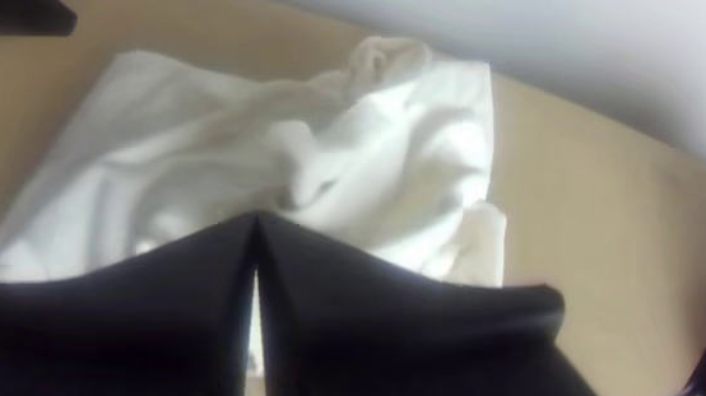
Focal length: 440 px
From where the picture was taken, the surface at <572, 64> is about 444 millimetres away.
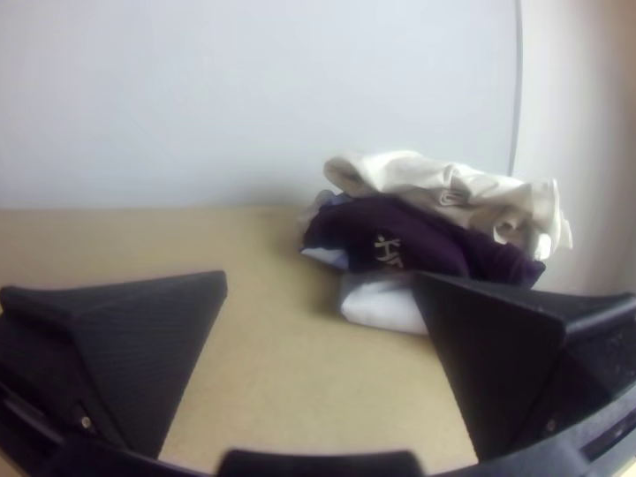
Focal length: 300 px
From where the picture was taken, the surface at <407, 231> is about 265 millimetres away.
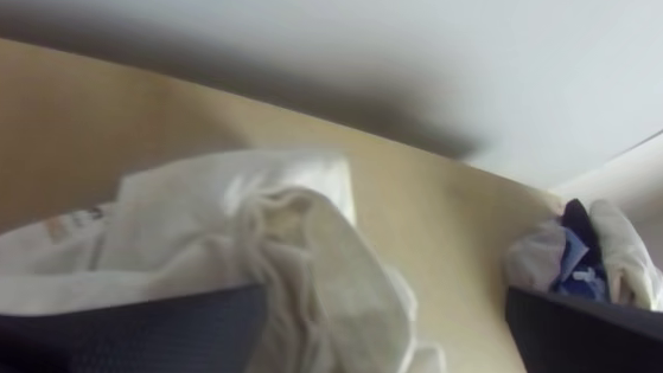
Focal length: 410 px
From where the picture was taken, the surface at <127, 143> is about 235 millimetres away.
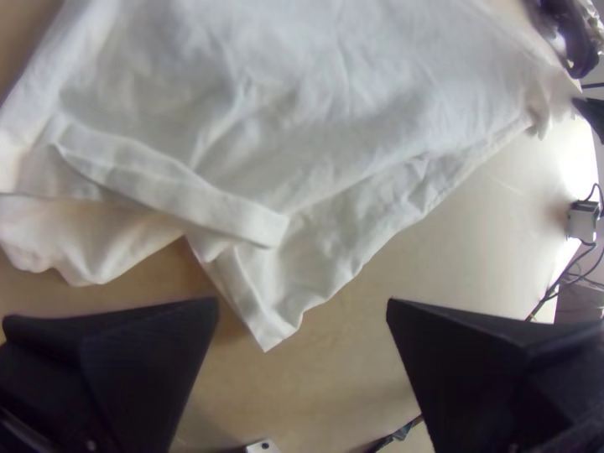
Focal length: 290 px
From where the picture was taken, the surface at <325, 128> is about 157 millimetres away.
